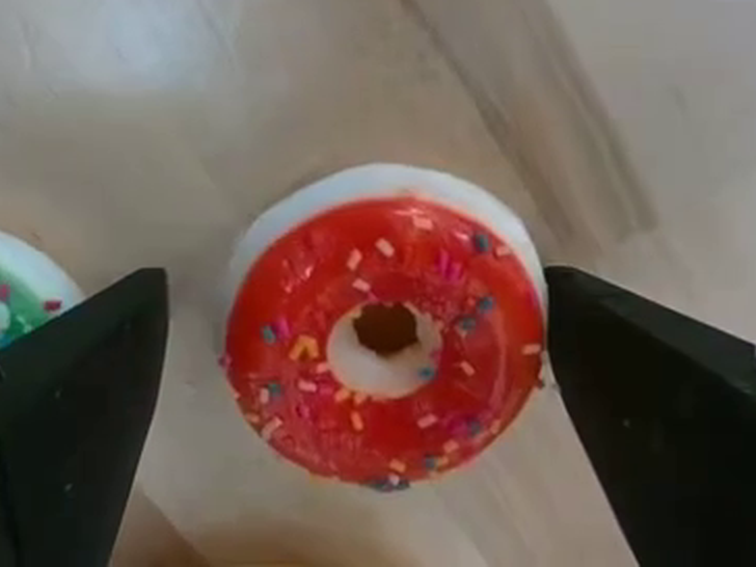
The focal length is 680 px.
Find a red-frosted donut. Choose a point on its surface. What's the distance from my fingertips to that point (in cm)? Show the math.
Where the fingertips would meet: pixel (372, 308), depth ≈ 10.9 cm
Red-frosted donut: pixel (385, 327), depth ≈ 9.9 cm
Ahead = object depth - fingertip depth = 9.9 - 10.9 = -1.0 cm
Right of the fingertips ≈ 0.1 cm
Down from the fingertips ≈ 0.1 cm
Straight-line distance = √(ahead² + right² + down²) = √((-1.0)² + 0.1² + 0.1²) = 1.0 cm
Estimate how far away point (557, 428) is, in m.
0.118
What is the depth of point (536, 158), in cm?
10.4
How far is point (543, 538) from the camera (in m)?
0.125
